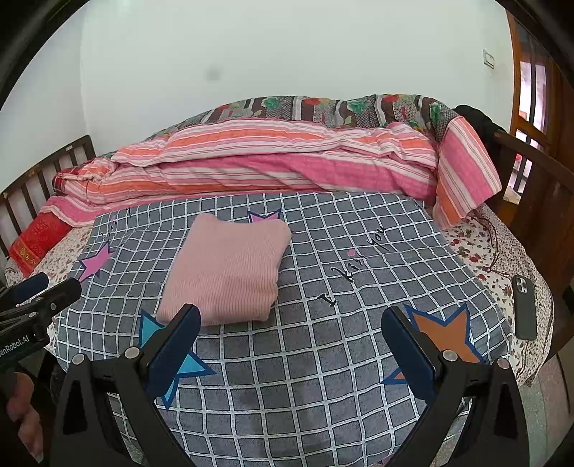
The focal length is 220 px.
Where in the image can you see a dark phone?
(523, 308)

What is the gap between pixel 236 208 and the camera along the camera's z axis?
0.539 metres

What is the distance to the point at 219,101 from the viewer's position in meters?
0.681

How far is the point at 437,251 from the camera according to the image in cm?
40.9

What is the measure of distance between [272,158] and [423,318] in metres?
0.501

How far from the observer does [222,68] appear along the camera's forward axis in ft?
1.974

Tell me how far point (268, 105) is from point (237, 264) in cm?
54.8

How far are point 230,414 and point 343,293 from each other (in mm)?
249

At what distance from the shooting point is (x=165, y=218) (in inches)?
21.08

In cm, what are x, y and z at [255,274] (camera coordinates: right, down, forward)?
(-5.0, 4.2, 31.3)

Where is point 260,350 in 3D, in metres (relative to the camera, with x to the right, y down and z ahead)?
(-0.041, 0.141, 0.273)

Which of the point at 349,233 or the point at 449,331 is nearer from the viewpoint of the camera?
the point at 449,331

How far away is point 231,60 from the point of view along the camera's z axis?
583 mm

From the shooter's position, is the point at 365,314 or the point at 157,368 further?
the point at 365,314

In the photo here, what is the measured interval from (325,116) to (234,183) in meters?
0.357

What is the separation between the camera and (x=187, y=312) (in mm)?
96

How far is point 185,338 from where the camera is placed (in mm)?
90

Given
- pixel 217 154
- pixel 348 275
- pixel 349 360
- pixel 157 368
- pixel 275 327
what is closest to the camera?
pixel 157 368
